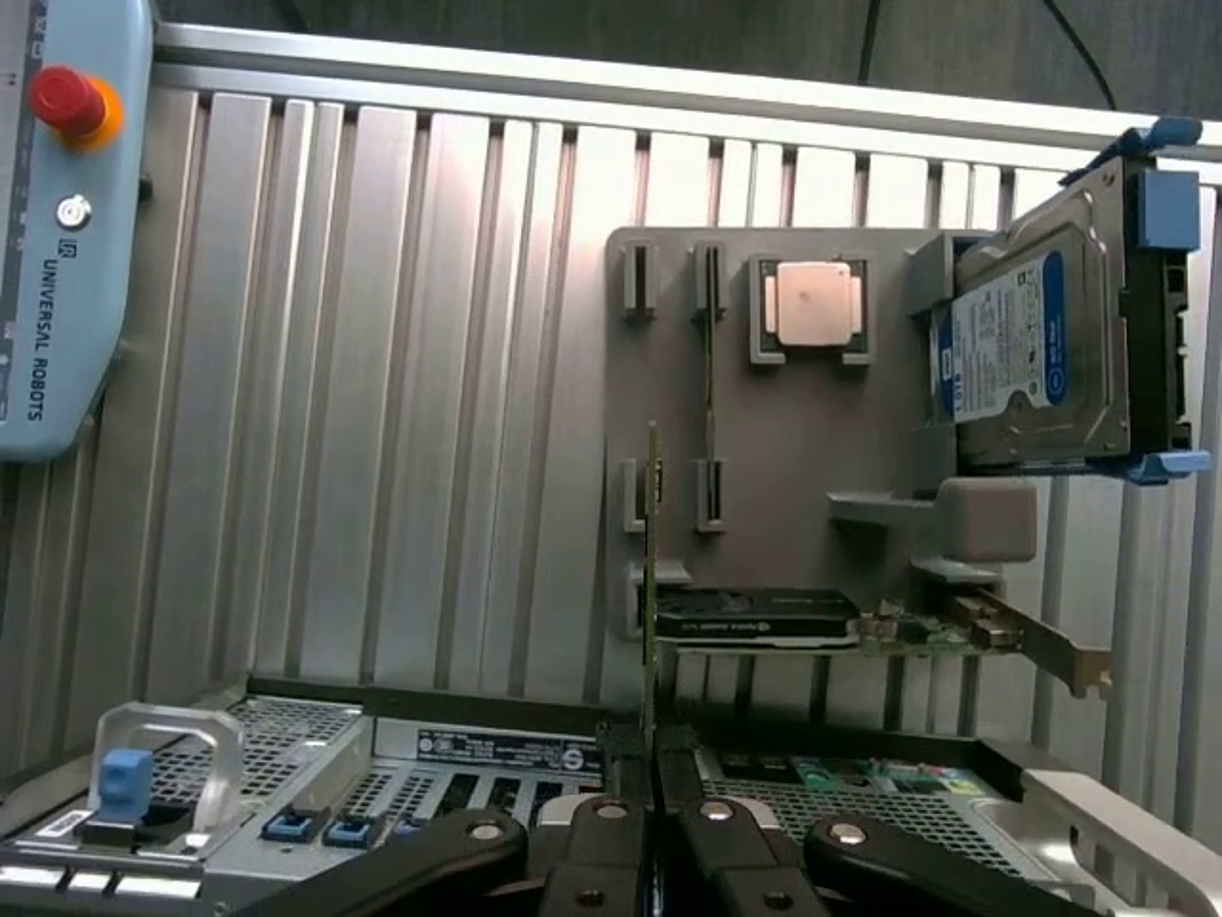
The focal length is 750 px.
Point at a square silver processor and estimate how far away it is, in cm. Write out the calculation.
Position in the image: (812, 300)
Edge pixels: (766, 304), (860, 304)
Span in pixels = 860 − 766 = 94 px
Real span ≈ 4.8 cm
Distance = focal length × real span ÷ span in pixels = 750 × 4.8 ÷ 94 = 38.3 cm
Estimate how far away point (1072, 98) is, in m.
1.31
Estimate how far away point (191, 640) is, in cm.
39.0
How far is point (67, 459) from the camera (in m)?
0.39
